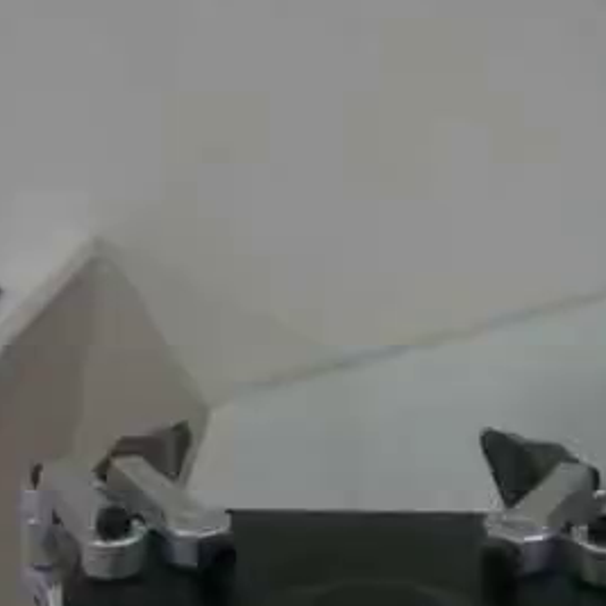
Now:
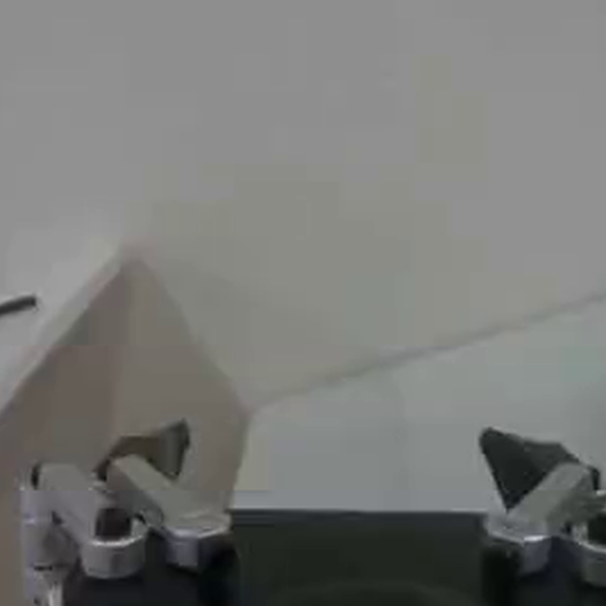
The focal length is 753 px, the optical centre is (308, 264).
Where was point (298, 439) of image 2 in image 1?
[254, 433]
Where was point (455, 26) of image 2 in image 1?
[421, 39]
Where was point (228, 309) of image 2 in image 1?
[192, 305]
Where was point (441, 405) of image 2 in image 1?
[393, 405]
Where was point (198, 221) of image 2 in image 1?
[166, 217]
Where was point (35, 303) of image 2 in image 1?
out of view
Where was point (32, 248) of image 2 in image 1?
[3, 237]
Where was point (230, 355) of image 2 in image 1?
[193, 349]
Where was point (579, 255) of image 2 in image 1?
[534, 266]
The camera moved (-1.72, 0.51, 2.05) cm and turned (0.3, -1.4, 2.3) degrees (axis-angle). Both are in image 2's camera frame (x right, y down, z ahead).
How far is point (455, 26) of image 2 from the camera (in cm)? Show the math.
In image 1: (421, 39)
Lens distortion: small
Without the rotation = (421, 39) rotated by (-0.3, 1.4, -2.3) degrees = (431, 38)
Shift in x = 431 - 455 = -24 px
Pixels from centre = 431 - 308 = 123 px
Depth = (focal length * move right - pixels from centre * move ahead) / shift = (753 * (-1.72) - 123 * 2.05) / (-24) = (-1295.16 - 252.15) / (-24) = -1547.31 / (-24) = 64.5 cm
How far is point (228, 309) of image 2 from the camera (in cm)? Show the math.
In image 1: (192, 305)
Lens distortion: small
Without the rotation = (192, 305) rotated by (-0.3, 1.4, -2.3) degrees = (213, 313)
Shift in x = 213 - 228 = -15 px
Pixels from centre = 213 - 308 = -95 px
Depth = (focal length * move right - pixels from centre * move ahead) / shift = (753 * (-1.72) - (-95) * 2.05) / (-15) = (-1295.16 - (-194.75)) / (-15) = -1100.41 / (-15) = 73.4 cm
